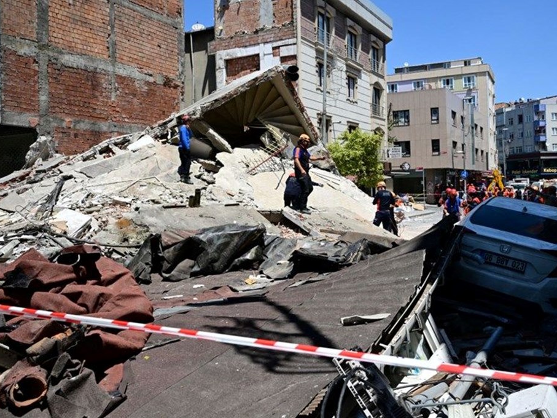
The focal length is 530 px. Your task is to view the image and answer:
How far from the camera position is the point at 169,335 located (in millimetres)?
3754

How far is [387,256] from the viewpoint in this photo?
5788 millimetres

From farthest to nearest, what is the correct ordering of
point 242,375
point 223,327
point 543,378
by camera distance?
point 223,327, point 242,375, point 543,378

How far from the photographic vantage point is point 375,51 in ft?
119

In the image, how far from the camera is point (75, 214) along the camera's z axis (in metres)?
8.98

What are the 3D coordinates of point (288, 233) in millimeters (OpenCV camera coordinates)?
(181, 445, 9431)

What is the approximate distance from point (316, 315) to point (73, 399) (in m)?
1.72

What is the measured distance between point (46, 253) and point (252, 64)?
23.6m

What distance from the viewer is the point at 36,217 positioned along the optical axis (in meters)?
9.21

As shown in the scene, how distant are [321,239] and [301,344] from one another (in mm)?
5261

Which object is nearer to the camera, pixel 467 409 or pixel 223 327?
pixel 467 409

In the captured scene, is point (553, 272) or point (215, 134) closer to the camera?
point (553, 272)

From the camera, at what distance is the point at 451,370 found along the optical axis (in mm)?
2560

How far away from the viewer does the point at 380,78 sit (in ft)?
121

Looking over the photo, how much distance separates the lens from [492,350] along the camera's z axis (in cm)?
486

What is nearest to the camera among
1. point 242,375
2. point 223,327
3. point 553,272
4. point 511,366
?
point 242,375

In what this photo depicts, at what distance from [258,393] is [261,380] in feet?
0.47

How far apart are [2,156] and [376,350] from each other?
67.5ft

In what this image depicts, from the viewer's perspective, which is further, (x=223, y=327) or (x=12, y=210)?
(x=12, y=210)

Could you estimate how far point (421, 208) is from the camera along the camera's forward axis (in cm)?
3097

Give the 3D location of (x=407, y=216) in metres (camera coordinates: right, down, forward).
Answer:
(6.24, 0.37, 25.14)

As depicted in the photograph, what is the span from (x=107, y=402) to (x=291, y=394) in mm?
996

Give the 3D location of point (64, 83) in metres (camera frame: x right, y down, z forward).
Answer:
(-8.05, -4.73, 20.42)
